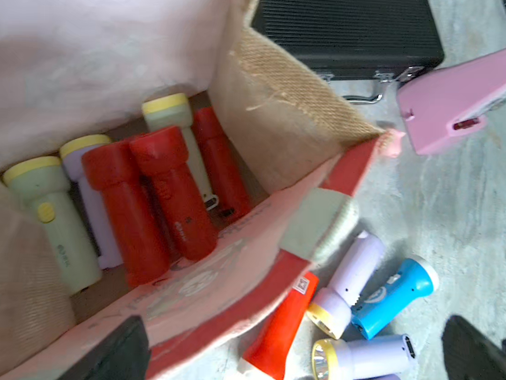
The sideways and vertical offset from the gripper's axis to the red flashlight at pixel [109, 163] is 6.3 inches to the left and 1.6 inches down.
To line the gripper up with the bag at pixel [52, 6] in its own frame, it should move 6.0 inches to the left and 3.1 inches up.
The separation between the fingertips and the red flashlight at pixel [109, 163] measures 9.4 inches.
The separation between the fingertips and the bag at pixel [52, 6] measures 9.0 inches.
